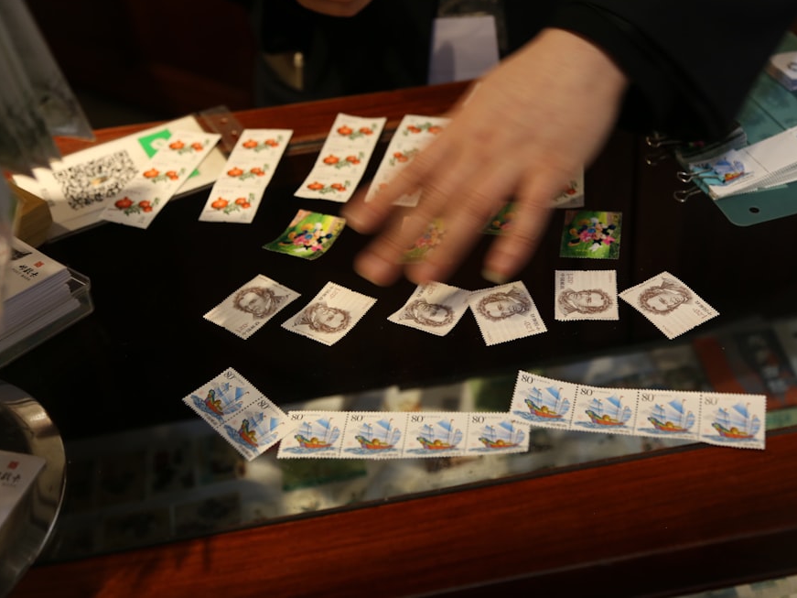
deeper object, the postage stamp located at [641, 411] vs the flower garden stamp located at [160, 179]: The flower garden stamp
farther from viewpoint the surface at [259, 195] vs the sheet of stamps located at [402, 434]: The surface at [259, 195]
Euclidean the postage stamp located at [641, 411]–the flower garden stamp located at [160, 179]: 0.444 m
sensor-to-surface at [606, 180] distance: 0.961 m
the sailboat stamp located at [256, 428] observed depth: 0.812 m
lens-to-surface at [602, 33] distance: 0.825 m
